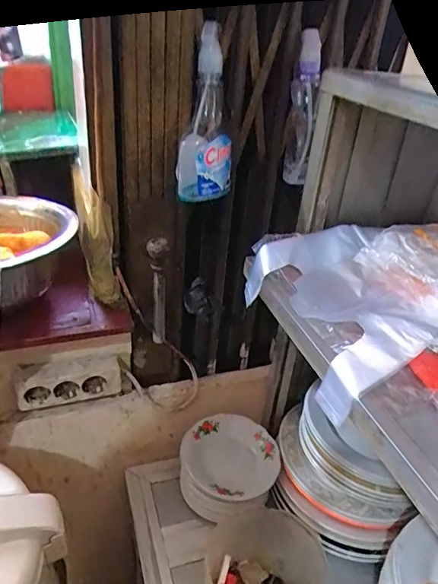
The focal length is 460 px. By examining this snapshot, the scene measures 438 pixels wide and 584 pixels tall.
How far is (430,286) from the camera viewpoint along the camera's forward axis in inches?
18.87

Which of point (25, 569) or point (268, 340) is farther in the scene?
point (268, 340)

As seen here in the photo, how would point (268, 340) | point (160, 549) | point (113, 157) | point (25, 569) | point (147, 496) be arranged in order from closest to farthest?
point (25, 569)
point (113, 157)
point (160, 549)
point (147, 496)
point (268, 340)

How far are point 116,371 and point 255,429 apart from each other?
253 millimetres

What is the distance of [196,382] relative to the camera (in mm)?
813

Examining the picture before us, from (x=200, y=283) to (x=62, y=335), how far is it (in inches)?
9.10

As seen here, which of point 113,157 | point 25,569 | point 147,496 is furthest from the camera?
point 147,496

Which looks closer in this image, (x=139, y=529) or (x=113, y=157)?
(x=113, y=157)

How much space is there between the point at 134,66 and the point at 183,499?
63.8 cm

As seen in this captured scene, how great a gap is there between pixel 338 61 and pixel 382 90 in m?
0.212

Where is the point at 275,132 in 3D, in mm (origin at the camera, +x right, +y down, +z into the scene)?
(83, -232, 666)

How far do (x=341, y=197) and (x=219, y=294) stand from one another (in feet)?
0.845

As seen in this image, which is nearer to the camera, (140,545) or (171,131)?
(171,131)

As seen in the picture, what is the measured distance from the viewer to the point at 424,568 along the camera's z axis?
21.78 inches

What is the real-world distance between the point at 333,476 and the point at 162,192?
492 millimetres

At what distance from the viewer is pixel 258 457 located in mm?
740

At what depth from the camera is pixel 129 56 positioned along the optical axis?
526mm

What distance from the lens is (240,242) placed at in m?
0.754

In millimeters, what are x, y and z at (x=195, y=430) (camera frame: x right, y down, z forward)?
(-39, 226, 748)

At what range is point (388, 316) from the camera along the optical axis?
0.455 m

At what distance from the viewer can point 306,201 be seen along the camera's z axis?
0.602 meters

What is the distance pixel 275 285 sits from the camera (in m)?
0.543

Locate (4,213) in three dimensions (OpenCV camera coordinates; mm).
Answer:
(-332, -122, 707)
